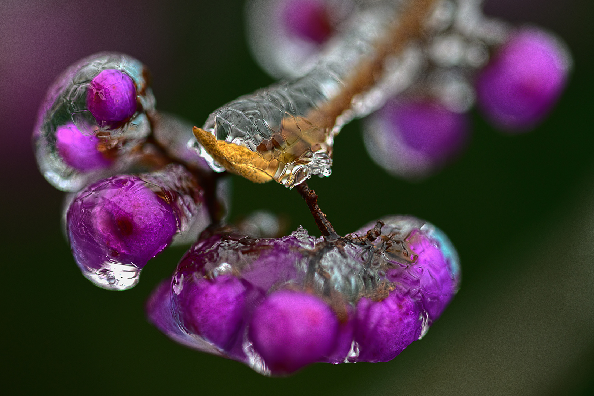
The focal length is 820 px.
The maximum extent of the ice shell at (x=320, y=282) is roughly 0.013 m.
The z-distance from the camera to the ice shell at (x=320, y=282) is 0.035 m.
